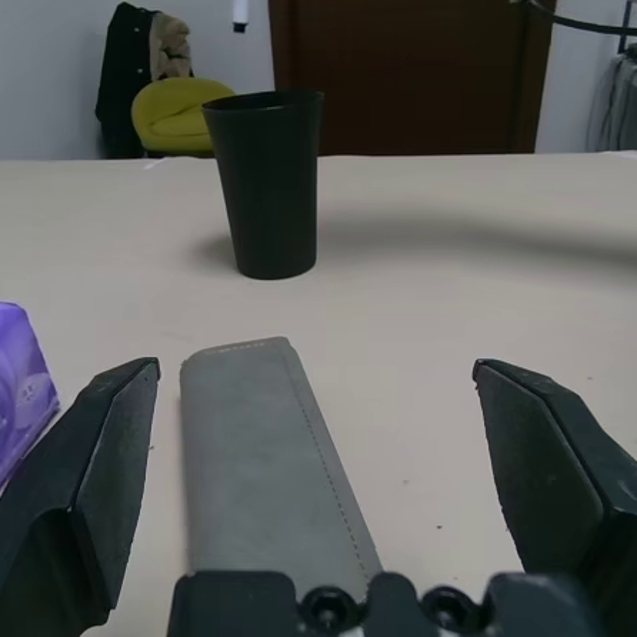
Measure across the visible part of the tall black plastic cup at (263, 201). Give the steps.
True span ≈ 13.5 cm
Endpoints: (263, 93), (263, 279)
Span in pixels = 279 - 93 = 186 px
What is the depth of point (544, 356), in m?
0.292
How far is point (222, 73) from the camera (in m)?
2.139
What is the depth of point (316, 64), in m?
2.051
